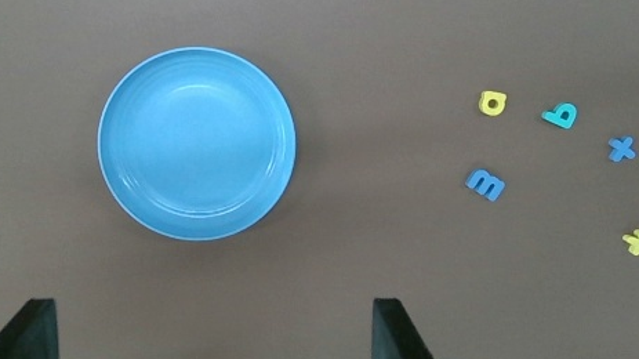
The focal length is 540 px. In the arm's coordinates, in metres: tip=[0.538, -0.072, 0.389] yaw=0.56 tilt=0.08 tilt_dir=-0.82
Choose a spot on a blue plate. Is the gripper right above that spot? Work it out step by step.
Blue plate: at (198, 126)
Spot straight below the gripper: (234, 106)
Gap right in the picture ≈ -0.037 m
Gap up in the picture ≈ -0.020 m
Picture right, in the arm's axes = (cos(yaw), sin(yaw)) = (cos(0.56), sin(0.56)) = (0.847, 0.531)
Picture up, in the arm's axes = (-sin(yaw), cos(yaw)) = (-0.531, 0.847)
Move = gap right × picture right + gap up × picture up = -0.037 × (0.847, 0.531) + (-0.020) × (-0.531, 0.847) = (-0.021, -0.037) m
Goal = tip + move = (0.538, -0.072) + (-0.021, -0.037) = (0.517, -0.109) m
Length of the move = √((-0.021)² + (-0.037)²) = 0.043 m
Lined up (within 0.02 m)? 0.043 ≥ 0.02, so no
